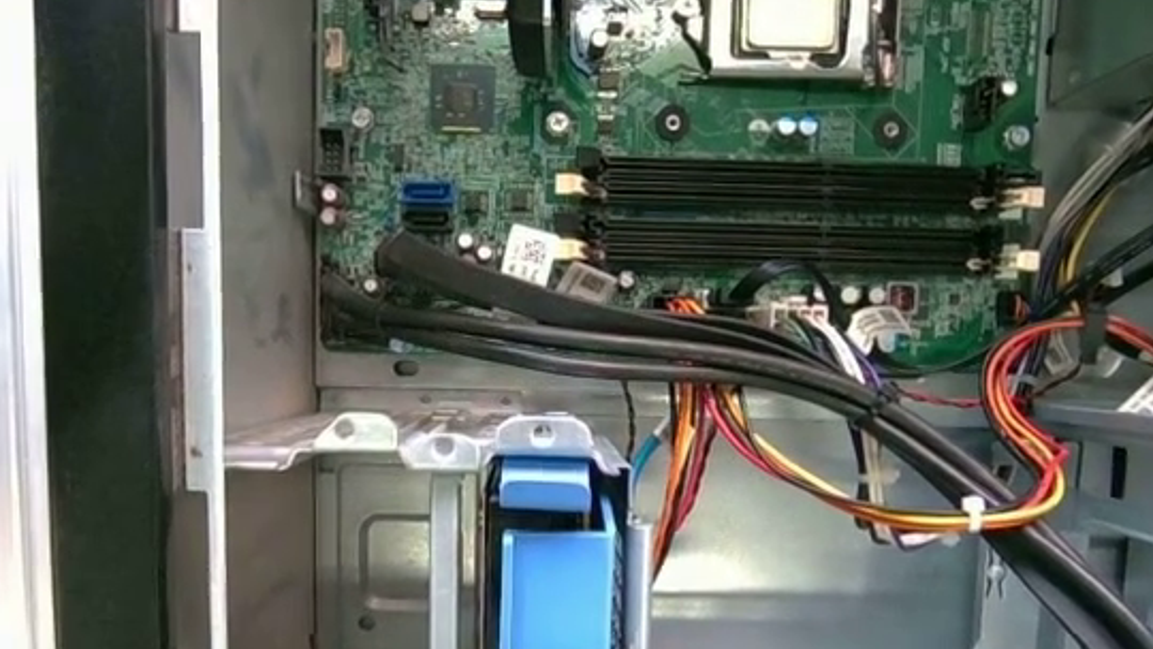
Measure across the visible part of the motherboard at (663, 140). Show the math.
Real size ≈ 24.1 cm
Edge pixels: (319, 140), (1030, 140)
Size in pixels = 1030 − 319 = 711 px
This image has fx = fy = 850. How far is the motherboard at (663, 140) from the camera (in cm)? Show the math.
Depth = focal length × real size ÷ size in pixels = 850 × 24.1 ÷ 711 = 28.8 cm
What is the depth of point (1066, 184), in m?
0.298
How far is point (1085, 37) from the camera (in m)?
0.278
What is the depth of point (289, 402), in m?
0.261
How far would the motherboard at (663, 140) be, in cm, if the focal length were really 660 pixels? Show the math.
Depth = focal length × real size ÷ size in pixels = 660 × 24.1 ÷ 711 = 22.4 cm
